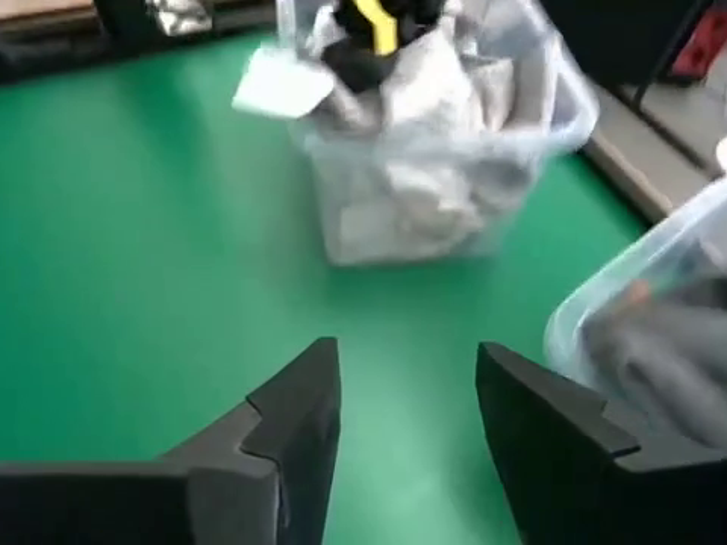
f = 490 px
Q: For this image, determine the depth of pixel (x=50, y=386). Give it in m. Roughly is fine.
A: 0.35 m
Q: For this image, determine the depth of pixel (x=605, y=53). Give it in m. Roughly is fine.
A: 1.94 m
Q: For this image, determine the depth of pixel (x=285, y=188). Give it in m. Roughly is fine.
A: 0.47 m
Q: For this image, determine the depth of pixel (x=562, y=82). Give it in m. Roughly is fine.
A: 0.31 m
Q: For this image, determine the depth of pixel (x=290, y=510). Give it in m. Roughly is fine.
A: 0.06 m
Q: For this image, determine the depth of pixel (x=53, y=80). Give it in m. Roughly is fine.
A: 0.54 m
